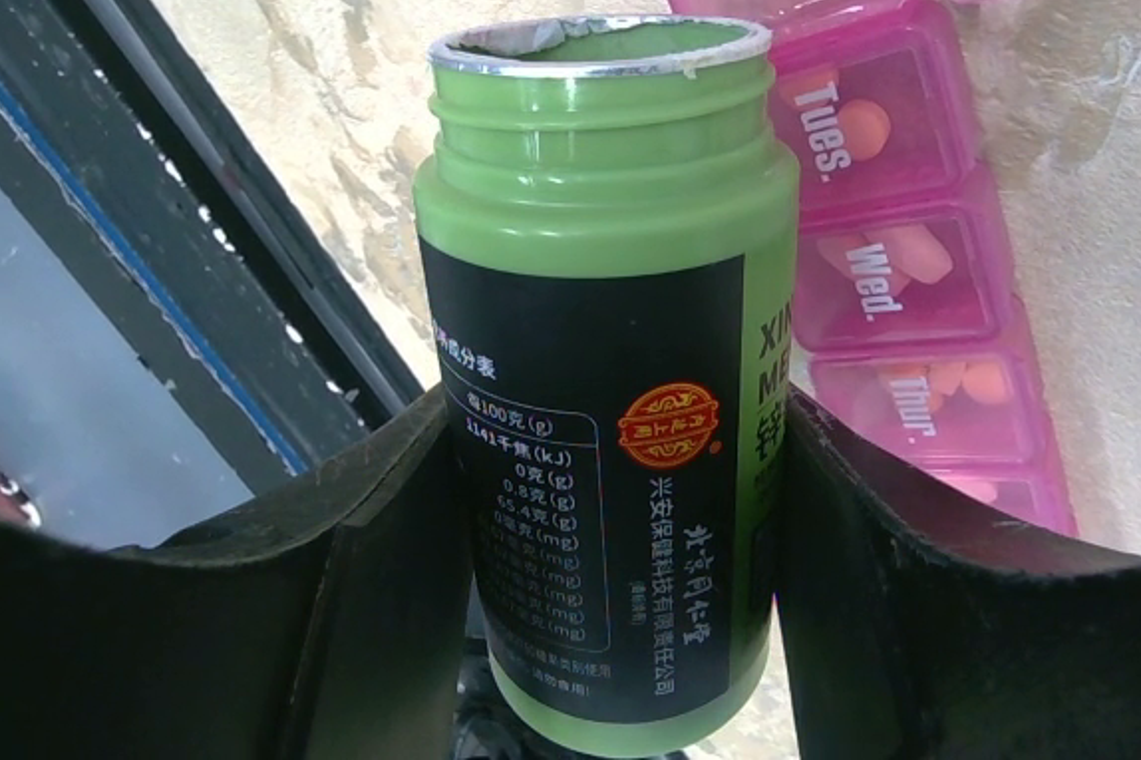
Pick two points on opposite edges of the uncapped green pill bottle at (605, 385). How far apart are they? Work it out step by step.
Actual span ~ 4.4 cm
Edge pixels: (446, 385), (786, 385)
Span in pixels = 786 - 446 = 340 px
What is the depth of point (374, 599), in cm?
7.9
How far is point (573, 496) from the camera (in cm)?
9.6
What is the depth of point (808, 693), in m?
0.111
